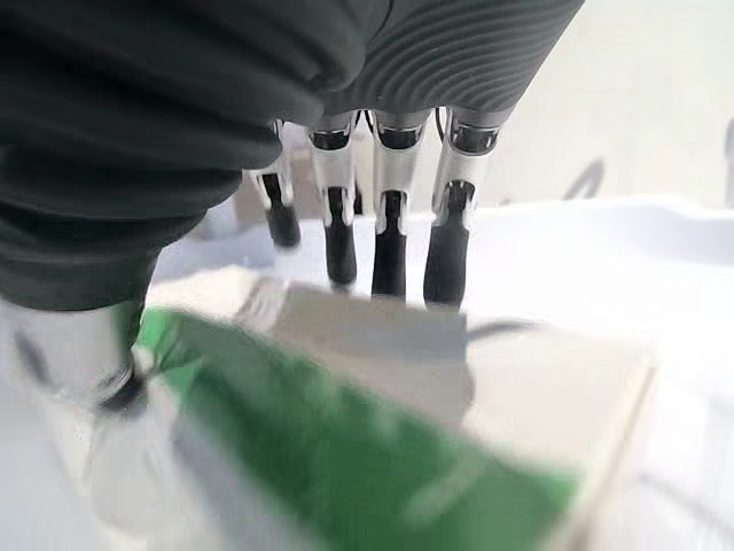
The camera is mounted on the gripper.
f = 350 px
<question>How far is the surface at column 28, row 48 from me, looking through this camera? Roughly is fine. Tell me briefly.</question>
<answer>Along the camera's viewing axis, the surface at column 28, row 48 is 3 centimetres out.</answer>
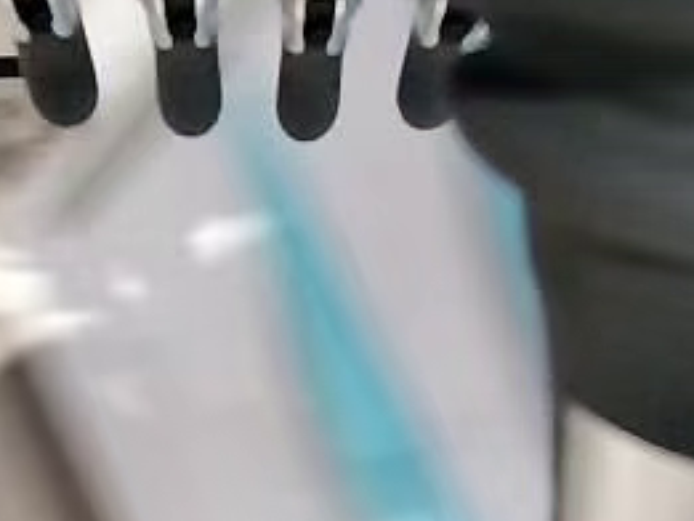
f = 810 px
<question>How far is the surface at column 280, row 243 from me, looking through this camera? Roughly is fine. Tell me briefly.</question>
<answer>Along the camera's viewing axis, the surface at column 280, row 243 is 36 centimetres out.</answer>
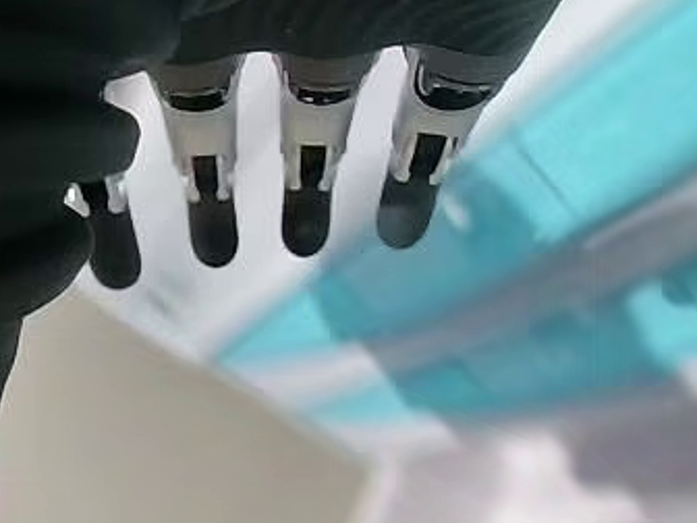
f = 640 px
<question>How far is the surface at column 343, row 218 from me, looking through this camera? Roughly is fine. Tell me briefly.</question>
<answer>Along the camera's viewing axis, the surface at column 343, row 218 is 37 centimetres out.</answer>
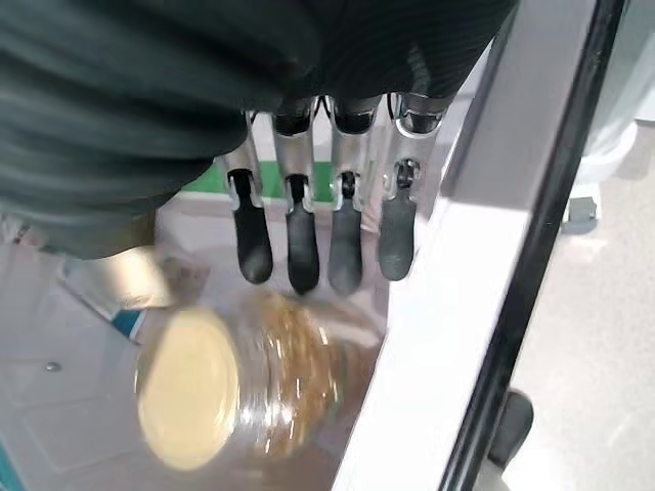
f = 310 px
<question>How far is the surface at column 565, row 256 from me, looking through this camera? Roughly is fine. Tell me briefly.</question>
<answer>Along the camera's viewing axis, the surface at column 565, row 256 is 58 centimetres out.</answer>
